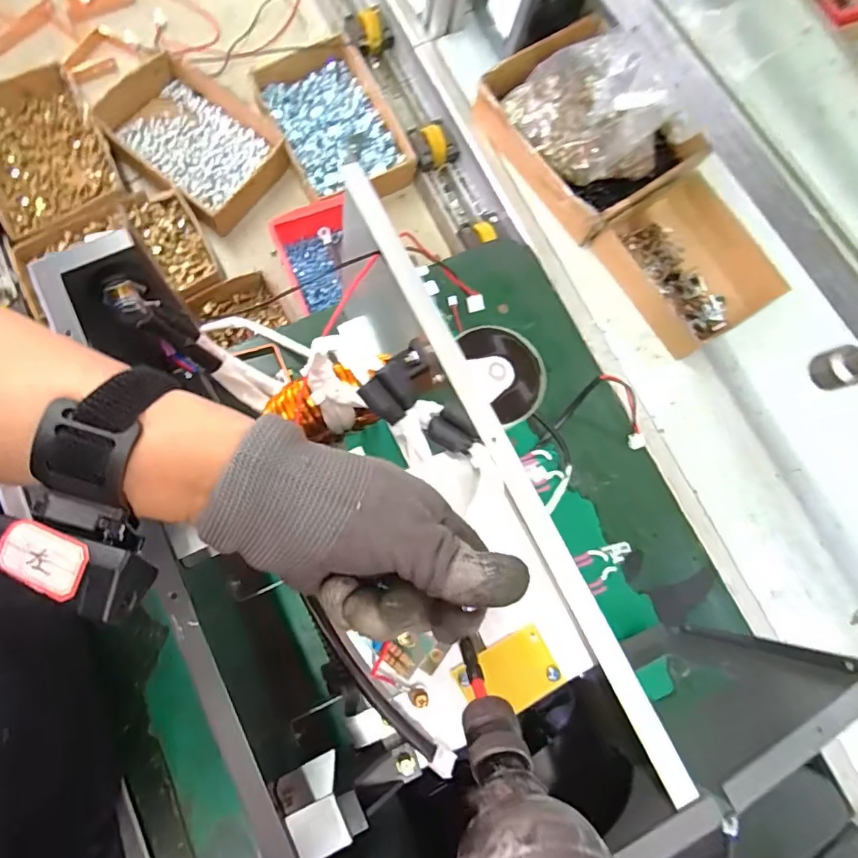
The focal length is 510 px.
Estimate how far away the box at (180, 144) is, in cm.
67.3
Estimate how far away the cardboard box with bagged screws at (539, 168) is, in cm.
56.3
